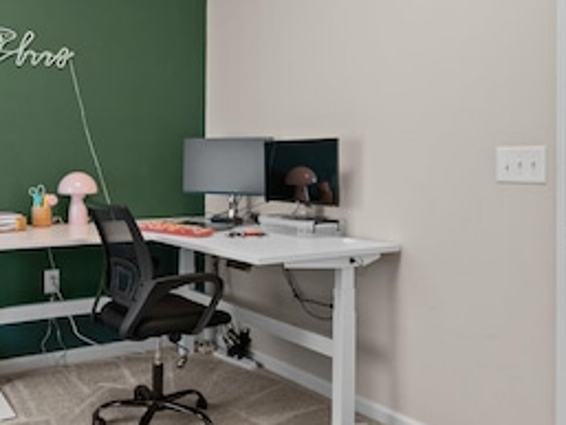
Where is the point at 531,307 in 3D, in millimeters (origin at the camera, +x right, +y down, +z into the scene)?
(847, 320, 2504)

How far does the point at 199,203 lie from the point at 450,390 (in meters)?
1.91

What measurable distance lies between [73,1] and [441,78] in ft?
6.72

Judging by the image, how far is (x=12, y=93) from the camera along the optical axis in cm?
321

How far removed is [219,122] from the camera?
3971mm

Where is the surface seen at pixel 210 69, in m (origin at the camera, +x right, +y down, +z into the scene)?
(-0.47, -0.92, 4.00)

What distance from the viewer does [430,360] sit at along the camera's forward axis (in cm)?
285

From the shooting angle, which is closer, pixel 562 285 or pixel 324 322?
pixel 562 285

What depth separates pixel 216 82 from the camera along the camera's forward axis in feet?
13.0

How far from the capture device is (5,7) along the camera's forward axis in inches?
124

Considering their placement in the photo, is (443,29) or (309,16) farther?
(309,16)

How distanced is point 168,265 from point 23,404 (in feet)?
4.23

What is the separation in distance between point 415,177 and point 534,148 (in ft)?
1.75

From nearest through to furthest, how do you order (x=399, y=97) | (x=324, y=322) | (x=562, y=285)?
(x=562, y=285)
(x=399, y=97)
(x=324, y=322)

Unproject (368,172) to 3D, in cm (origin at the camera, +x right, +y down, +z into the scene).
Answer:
(37, -19, 306)

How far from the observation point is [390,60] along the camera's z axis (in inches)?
114

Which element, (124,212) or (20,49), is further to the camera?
(20,49)

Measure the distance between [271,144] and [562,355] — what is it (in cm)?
157

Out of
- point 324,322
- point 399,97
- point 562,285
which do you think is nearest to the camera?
point 562,285

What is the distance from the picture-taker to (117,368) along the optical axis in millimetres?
3515

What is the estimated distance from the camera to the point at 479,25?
2569mm

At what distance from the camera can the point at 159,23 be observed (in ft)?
12.4

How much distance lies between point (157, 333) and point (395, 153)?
1298 mm
